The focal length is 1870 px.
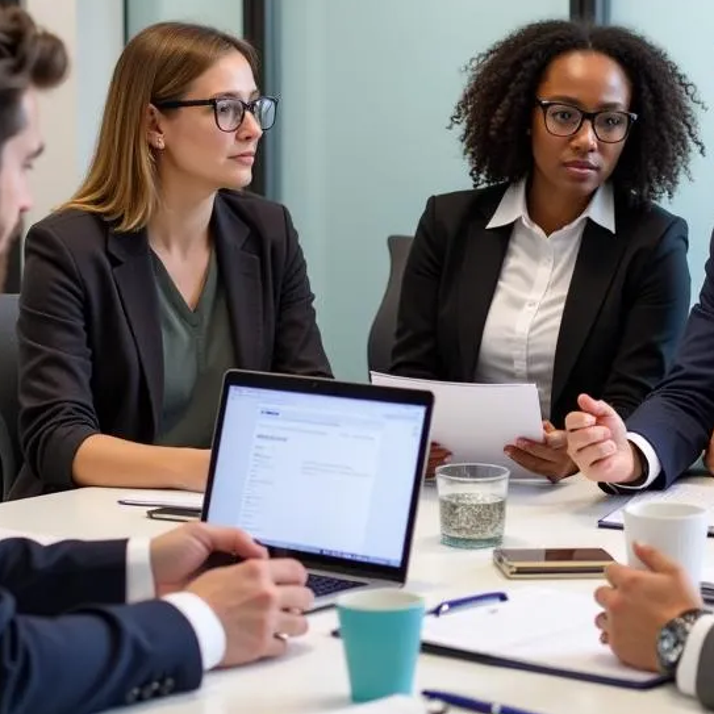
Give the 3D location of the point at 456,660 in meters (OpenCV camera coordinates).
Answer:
(0.10, 0.31, 1.92)

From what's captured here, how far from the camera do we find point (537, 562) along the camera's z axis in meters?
2.25

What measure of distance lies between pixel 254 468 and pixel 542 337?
4.10 ft

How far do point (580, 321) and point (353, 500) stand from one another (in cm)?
125

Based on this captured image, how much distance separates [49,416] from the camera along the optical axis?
9.76 feet

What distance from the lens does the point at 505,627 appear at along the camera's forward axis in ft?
6.60

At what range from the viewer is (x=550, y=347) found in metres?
3.39

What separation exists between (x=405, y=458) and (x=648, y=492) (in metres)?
0.74

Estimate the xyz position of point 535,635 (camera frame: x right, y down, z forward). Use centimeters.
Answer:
(19, 29, 198)

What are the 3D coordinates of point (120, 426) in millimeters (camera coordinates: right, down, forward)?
(-391, 115, 3120)

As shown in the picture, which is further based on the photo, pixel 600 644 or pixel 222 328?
pixel 222 328

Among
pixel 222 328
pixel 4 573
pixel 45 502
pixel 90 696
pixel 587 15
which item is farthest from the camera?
pixel 587 15

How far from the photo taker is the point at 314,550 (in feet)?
7.21

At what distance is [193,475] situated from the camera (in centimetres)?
277

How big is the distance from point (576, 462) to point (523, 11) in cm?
249

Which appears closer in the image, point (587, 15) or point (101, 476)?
point (101, 476)

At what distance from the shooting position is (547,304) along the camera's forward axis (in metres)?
3.41

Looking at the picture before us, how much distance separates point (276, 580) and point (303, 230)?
11.4 feet

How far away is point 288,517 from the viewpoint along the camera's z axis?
222 cm

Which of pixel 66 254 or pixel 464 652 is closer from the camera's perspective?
pixel 464 652

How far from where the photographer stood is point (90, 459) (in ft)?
9.46

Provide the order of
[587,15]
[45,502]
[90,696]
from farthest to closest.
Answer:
[587,15] → [45,502] → [90,696]

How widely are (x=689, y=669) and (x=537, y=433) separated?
3.26 feet
